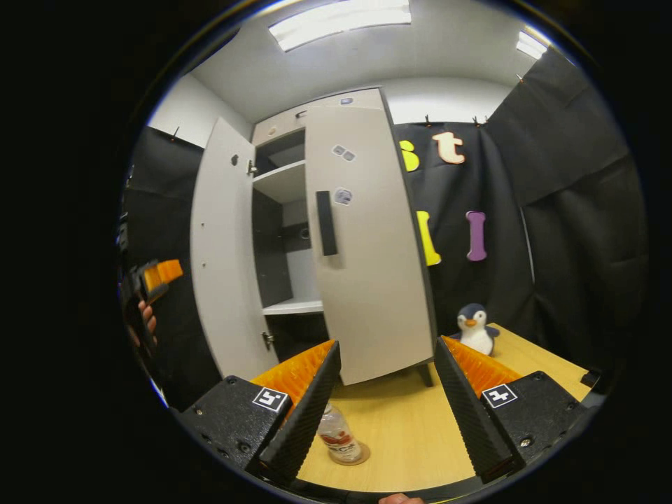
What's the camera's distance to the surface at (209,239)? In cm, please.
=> 47.0 cm
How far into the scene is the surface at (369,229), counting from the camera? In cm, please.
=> 44.5 cm
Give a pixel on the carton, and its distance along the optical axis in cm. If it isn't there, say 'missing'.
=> missing
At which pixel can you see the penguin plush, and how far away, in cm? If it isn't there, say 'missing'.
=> (474,328), 49.6 cm
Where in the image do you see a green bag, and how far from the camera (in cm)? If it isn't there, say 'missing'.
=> missing
